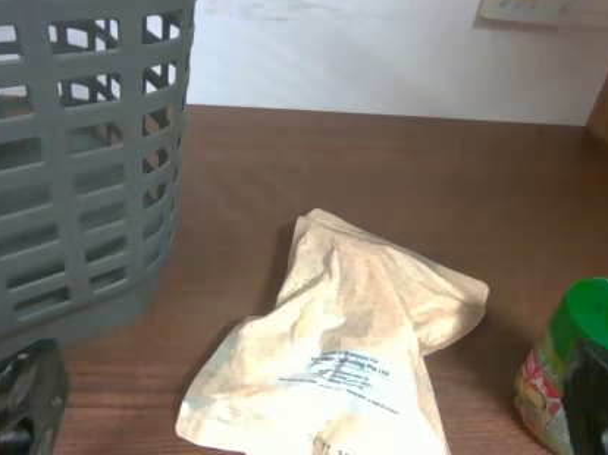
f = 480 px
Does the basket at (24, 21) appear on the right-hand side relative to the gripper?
No.

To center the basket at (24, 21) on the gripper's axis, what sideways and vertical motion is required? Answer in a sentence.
Go 10.3 centimeters to the left and 5.6 centimeters up.

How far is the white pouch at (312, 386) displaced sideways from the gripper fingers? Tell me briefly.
Looks like 0.4 centimeters to the left.

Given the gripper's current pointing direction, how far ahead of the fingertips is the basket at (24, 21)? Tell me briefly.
Around 10.1 centimeters to go.

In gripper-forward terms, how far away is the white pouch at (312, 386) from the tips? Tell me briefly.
Approximately 11.3 centimeters.

